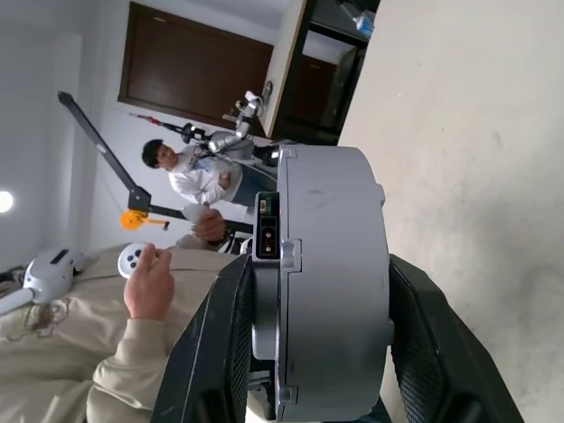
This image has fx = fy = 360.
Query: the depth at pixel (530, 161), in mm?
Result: Depth: 252mm.
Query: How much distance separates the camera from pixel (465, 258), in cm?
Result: The camera is 29.6cm from pixel (465, 258).
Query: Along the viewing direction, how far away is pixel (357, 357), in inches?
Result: It's 3.1in away.
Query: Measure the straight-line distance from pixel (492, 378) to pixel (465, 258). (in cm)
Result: Straight line: 25.9cm.
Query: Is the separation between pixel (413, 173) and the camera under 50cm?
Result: yes
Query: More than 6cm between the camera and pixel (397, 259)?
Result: yes
